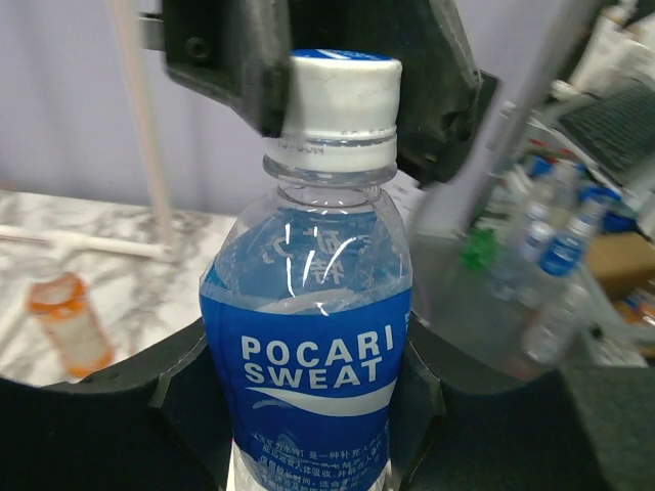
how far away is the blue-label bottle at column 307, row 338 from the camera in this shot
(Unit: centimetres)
8.7cm
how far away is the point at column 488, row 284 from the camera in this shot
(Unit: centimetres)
85.7cm
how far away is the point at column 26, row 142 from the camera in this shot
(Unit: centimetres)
82.1cm
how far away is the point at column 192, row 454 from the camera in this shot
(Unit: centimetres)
8.4cm
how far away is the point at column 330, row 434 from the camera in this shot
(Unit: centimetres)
10.0cm
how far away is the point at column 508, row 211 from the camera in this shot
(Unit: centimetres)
105.3cm
